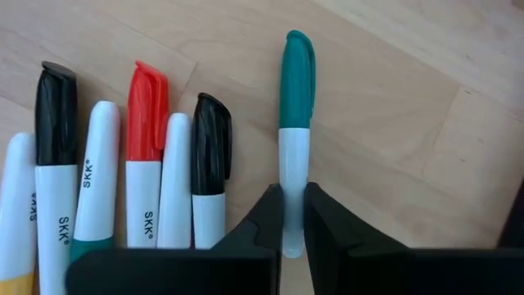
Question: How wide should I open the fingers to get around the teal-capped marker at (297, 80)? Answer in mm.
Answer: Around 11 mm across.

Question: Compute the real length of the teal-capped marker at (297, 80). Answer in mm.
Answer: 87 mm, roughly.

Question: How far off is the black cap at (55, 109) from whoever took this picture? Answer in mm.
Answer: 94 mm.

